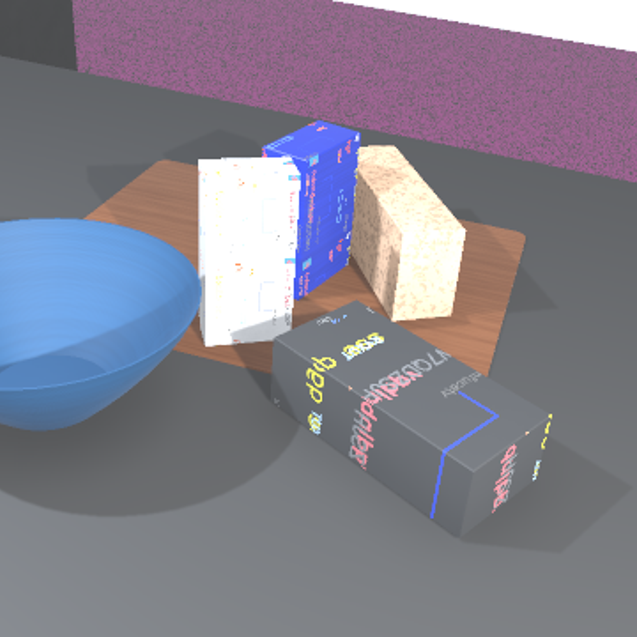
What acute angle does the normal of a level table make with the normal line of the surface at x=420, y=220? 0 degrees
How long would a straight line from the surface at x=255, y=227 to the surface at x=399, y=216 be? 0.117 m
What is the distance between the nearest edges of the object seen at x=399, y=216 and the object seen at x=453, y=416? 0.060 m
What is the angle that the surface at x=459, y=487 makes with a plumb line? 0 degrees
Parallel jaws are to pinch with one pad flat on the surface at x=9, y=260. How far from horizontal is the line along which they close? 35 degrees
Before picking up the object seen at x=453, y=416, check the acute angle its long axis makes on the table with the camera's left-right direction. 46 degrees
